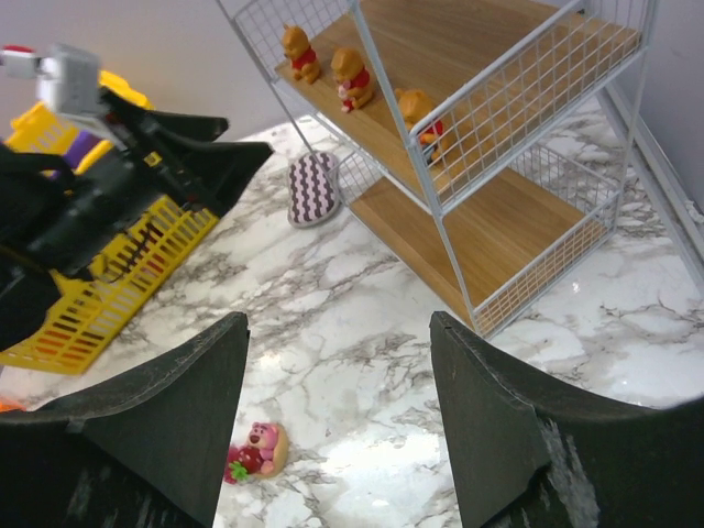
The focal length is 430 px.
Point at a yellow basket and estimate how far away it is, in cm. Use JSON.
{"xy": [91, 312], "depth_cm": 67.6}
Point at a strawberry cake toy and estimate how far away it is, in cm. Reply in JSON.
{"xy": [260, 459], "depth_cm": 48.4}
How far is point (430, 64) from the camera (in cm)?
36.8
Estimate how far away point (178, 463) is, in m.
0.09
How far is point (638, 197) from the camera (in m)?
0.50
